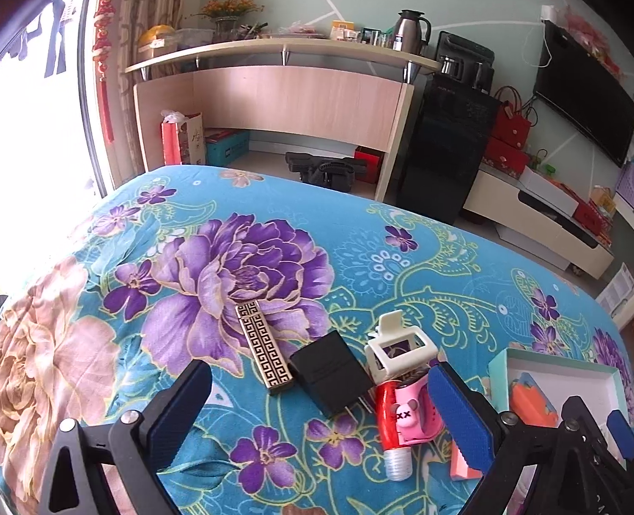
am i right that the desk at pixel [322, 258] is further from camera than the black block at pixel [332, 377]
(Y/N)

Y

Compared with the cream hair clip at pixel [399, 352], is the red bottle at pixel [387, 424] closer to the camera? (Y/N)

Y

distance camera the point at [273, 302]
Give it in cm. Roughly is fine.

About 23cm

Order the patterned gold-and-black bar at pixel [264, 347] and the point at [311, 454] by distance to the camera: which is closest?

The point at [311, 454]

